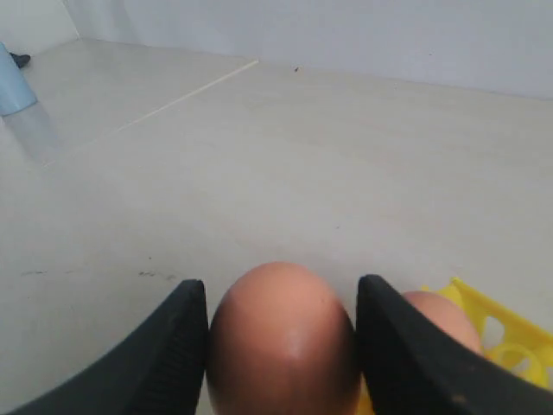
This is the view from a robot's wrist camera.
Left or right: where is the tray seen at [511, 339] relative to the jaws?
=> right
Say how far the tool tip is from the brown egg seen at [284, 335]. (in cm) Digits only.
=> 1.7
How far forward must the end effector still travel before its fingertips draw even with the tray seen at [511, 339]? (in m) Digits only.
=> 0.041
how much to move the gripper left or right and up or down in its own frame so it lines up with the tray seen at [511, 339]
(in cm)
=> right by 9.5, down by 4.5
